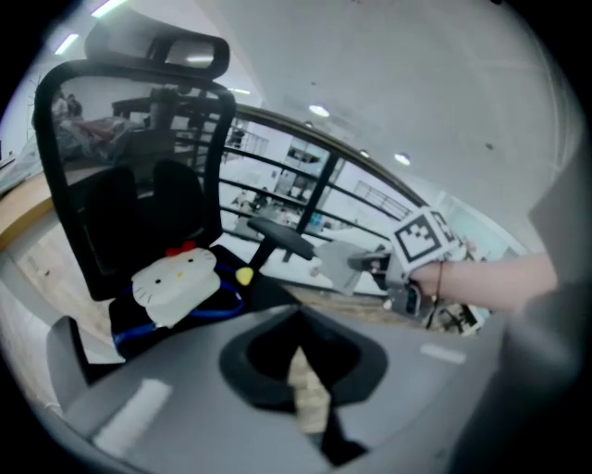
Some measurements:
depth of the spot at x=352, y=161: 26.2 inches
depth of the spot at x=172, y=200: 11.4 inches
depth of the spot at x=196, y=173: 12.8 inches
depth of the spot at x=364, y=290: 48.7 inches
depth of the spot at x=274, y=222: 18.8 inches
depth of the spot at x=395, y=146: 138.0 inches
